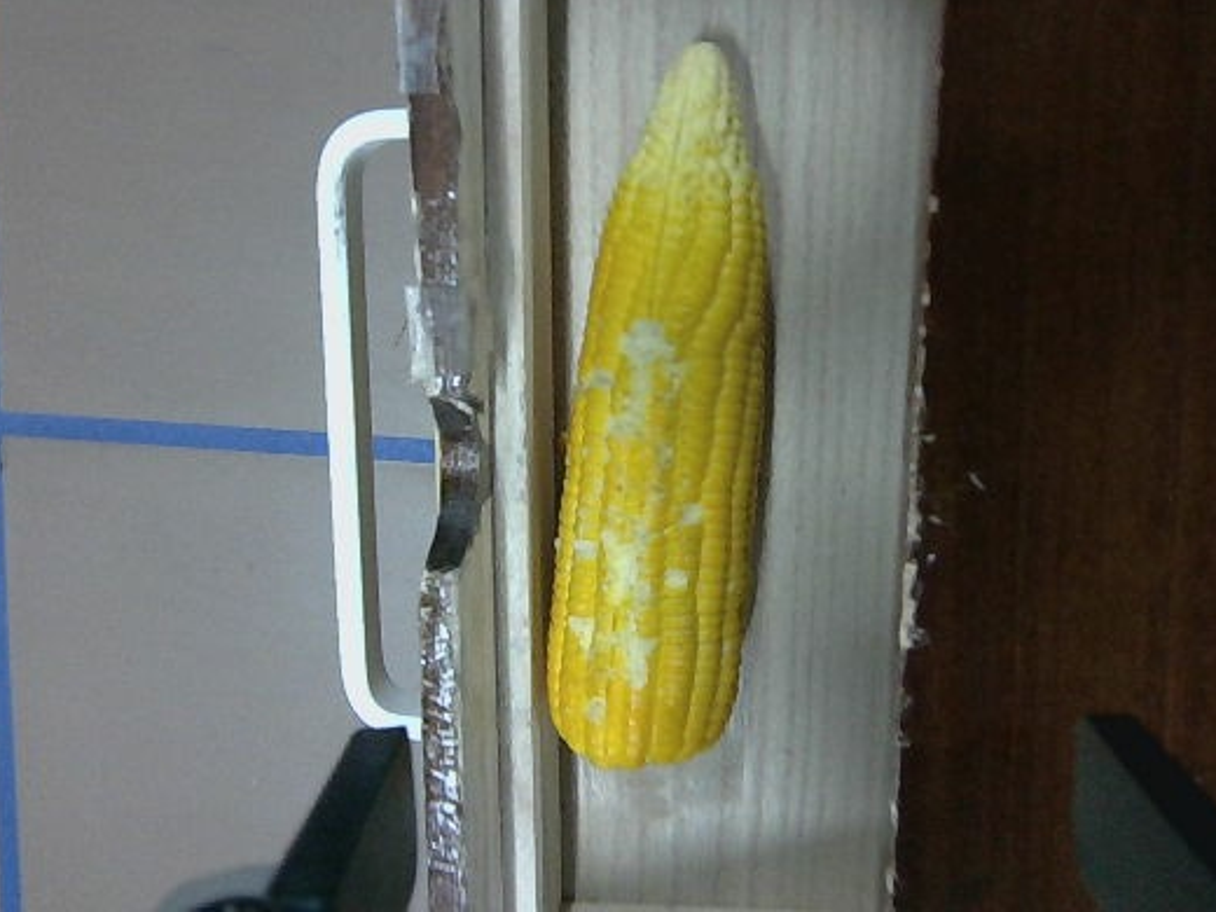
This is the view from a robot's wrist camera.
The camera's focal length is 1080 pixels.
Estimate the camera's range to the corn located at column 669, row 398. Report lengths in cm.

Approx. 26.9 cm

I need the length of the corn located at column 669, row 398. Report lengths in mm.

Approx. 190 mm

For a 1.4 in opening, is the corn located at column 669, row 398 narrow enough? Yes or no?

No

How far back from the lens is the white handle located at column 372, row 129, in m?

Approx. 0.277 m

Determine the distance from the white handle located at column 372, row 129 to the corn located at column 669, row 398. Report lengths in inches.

Approx. 4.0 in

